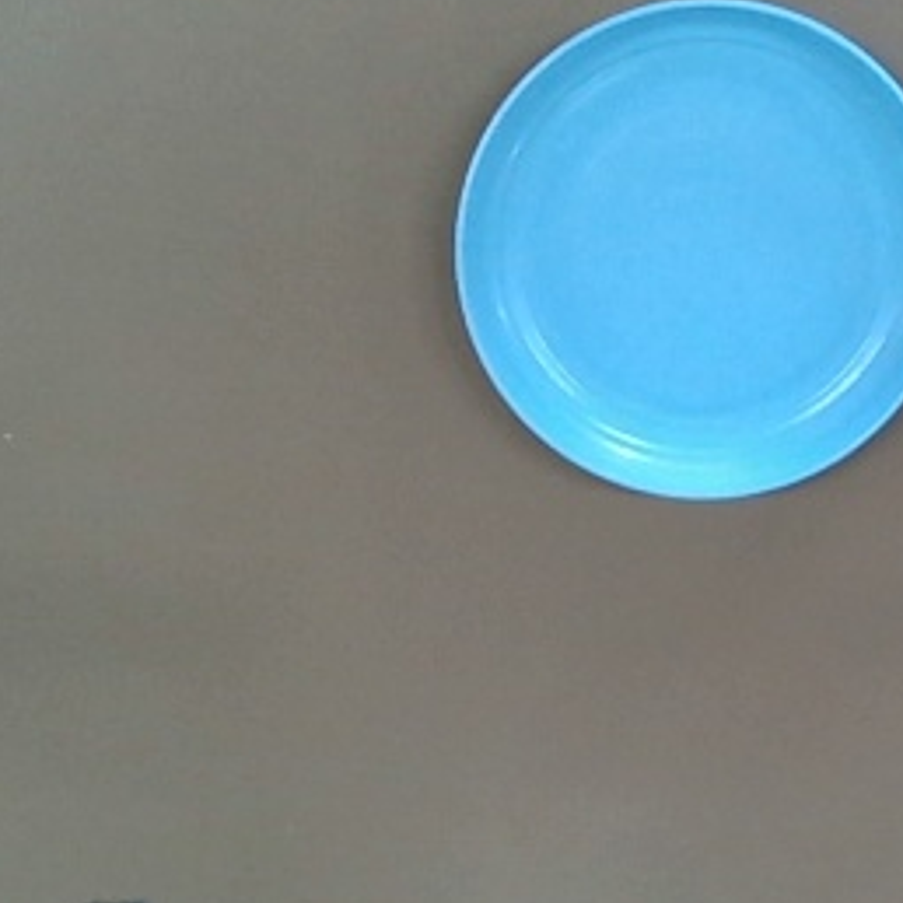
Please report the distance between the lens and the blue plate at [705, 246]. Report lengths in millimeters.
554 millimeters from the camera.
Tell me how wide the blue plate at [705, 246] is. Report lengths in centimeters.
Around 20.0 centimeters, I'd say.
